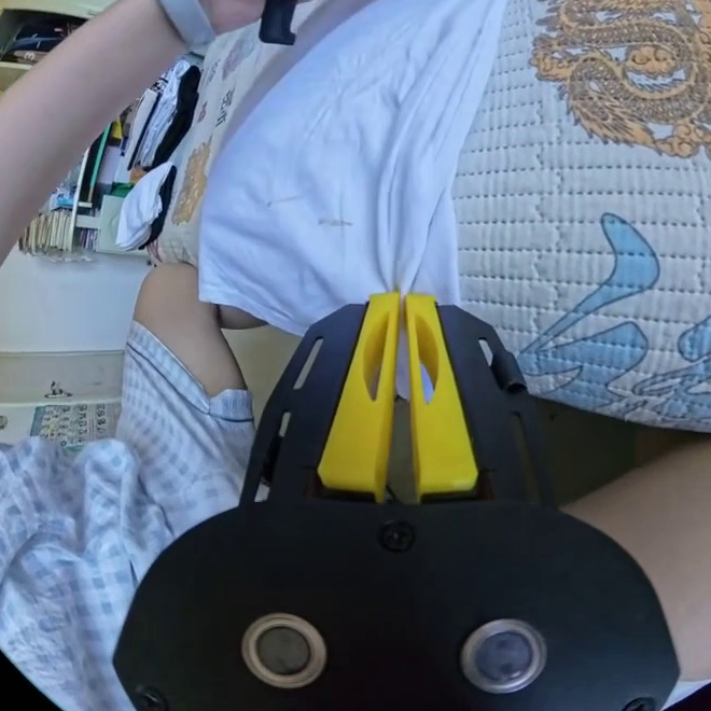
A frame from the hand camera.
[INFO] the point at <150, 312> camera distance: 400 mm.
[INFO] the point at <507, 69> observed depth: 95 mm.
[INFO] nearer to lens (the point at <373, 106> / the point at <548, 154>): The point at <548, 154>.
